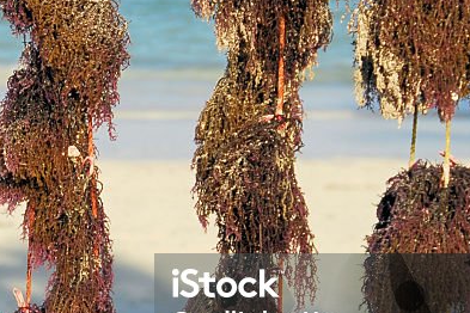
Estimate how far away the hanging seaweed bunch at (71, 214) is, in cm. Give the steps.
Endpoints: (70, 145), (70, 258)
Actual size ≈ 25.2 cm
Size in the image = 258 - 145 = 113 px
Focal length ≈ 1880 px
Depth = focal length · actual size / size in the image = 1880 · 25.2 / 113 = 419.3 cm
